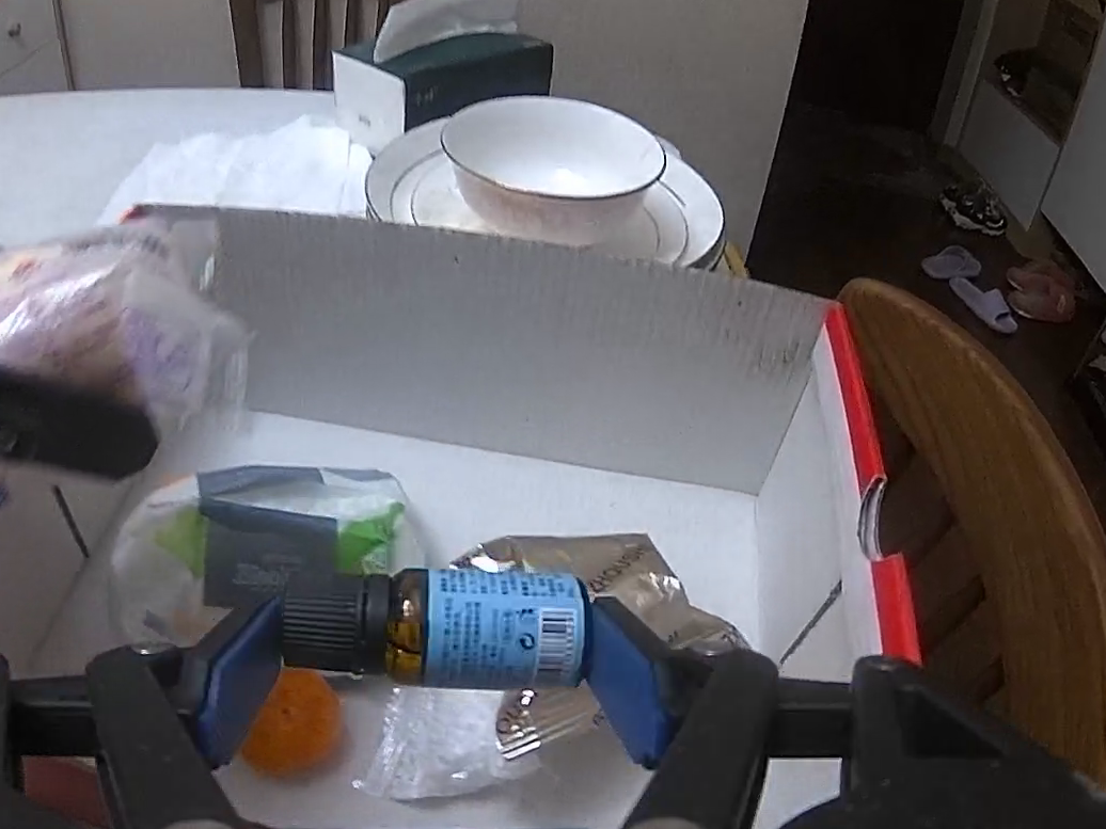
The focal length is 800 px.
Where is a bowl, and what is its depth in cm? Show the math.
Position in the image: (539, 168)
Opposite edges: (446, 153), (653, 184)
Span in pixels = √((653 − 446)² + (184 − 153)²) = 209 px
True span ≈ 10.6 cm
Distance = focal length × true span / span in pixels = 800 × 10.6 / 209 = 40.6 cm
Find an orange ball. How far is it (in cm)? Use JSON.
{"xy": [296, 731], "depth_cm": 23.1}
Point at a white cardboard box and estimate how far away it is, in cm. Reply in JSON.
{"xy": [534, 388], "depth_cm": 32.1}
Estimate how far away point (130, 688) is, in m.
0.084
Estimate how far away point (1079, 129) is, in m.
1.614
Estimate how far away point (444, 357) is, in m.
0.320
